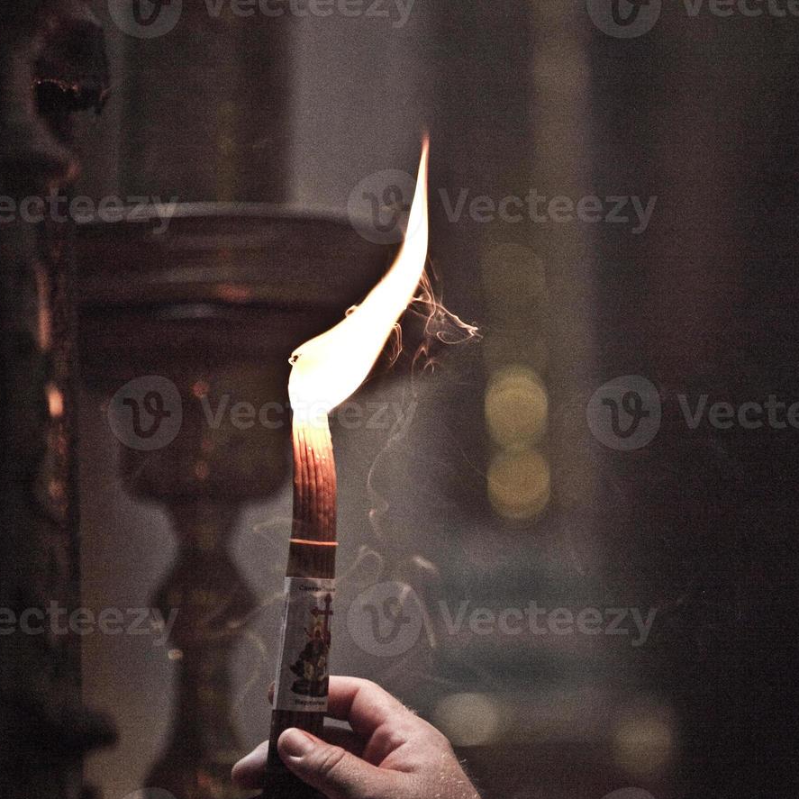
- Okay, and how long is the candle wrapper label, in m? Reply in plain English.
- Somewhere around 0.069 m.
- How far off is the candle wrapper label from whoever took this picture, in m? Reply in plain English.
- 0.922 m or so.
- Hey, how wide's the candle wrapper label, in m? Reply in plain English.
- It measures about 0.025 m.
